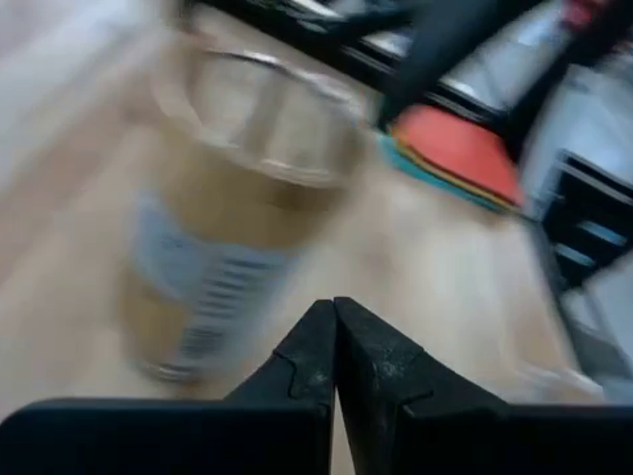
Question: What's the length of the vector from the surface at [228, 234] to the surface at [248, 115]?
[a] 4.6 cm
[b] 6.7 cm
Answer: [a] 4.6 cm

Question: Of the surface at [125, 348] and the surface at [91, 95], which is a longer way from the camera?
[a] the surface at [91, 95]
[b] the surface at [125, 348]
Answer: [a] the surface at [91, 95]

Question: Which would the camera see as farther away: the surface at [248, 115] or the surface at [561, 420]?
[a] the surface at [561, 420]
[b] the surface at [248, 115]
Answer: [b] the surface at [248, 115]

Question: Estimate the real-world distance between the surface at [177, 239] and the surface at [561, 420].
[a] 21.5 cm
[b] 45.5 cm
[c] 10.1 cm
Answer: [c] 10.1 cm

